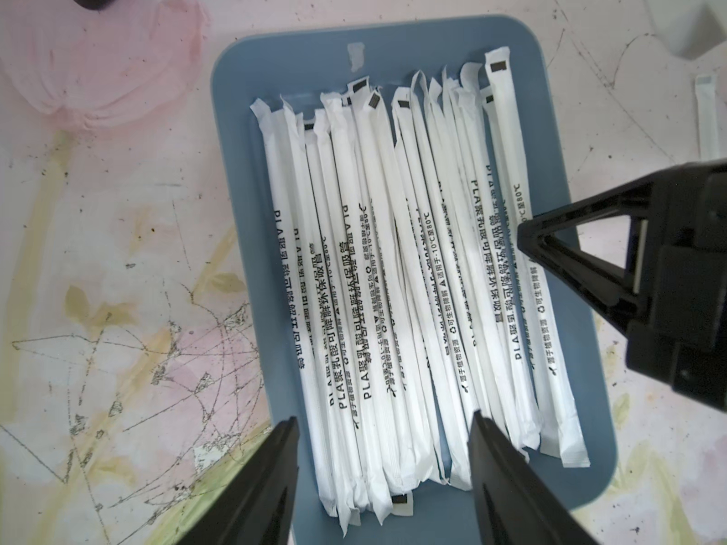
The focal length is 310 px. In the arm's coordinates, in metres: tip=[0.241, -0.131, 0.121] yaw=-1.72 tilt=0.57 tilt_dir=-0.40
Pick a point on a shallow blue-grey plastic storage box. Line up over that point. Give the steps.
Shallow blue-grey plastic storage box: at (298, 64)
Where the gripper would land: (362, 366)
Error right in the picture ~ -0.039 m
Error up in the picture ~ 0.164 m
Picture right, in the arm's axes = (cos(yaw), sin(yaw)) = (cos(-1.72), sin(-1.72)) = (-0.149, -0.989)
Picture up, in the arm's axes = (-sin(yaw), cos(yaw)) = (0.989, -0.149)
Move = error right * picture right + error up * picture up = -0.039 * (-0.149, -0.989) + 0.164 * (0.989, -0.149) = (0.168, 0.014) m
New position = tip + move = (0.241, -0.131) + (0.168, 0.014) = (0.409, -0.117) m
Distance to move = sqrt(0.168**2 + 0.014**2) = 0.169 m
Already lined up (within 0.02 m)? 0.169 >= 0.02, so no
